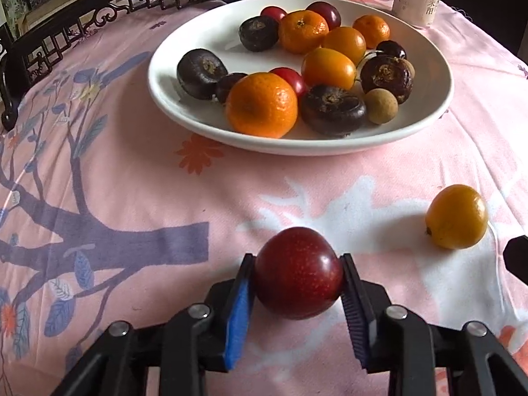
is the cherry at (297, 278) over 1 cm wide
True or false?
true
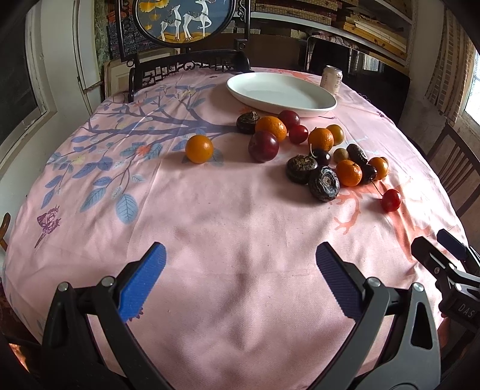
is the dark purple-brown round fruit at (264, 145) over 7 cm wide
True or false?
false
